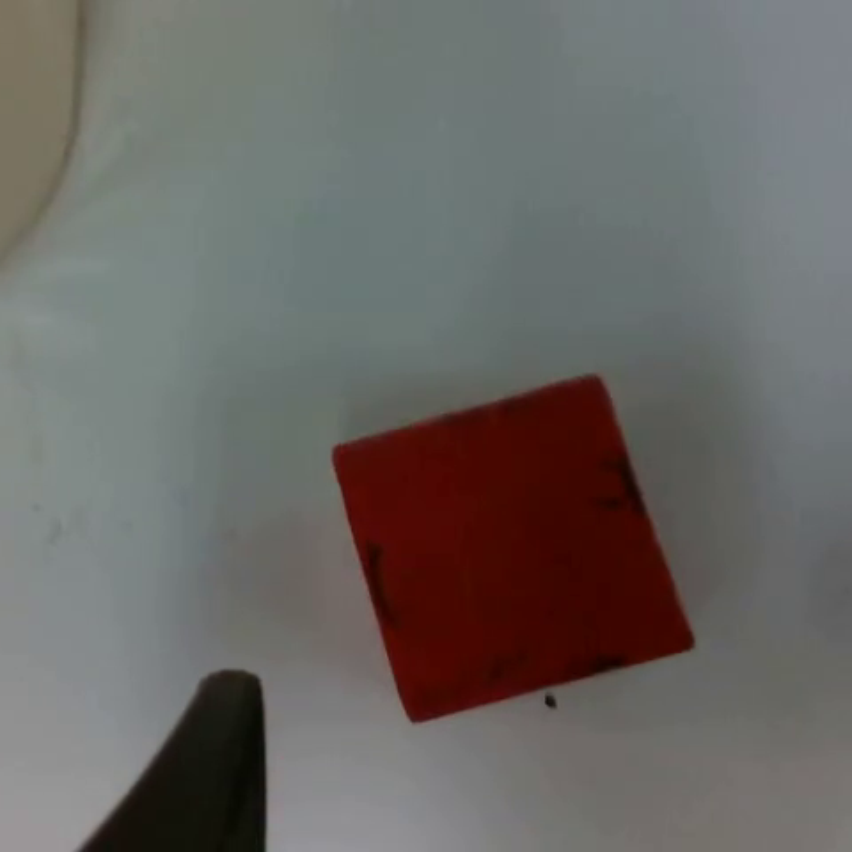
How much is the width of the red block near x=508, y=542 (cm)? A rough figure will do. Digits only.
5
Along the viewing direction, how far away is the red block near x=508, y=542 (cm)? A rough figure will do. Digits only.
18
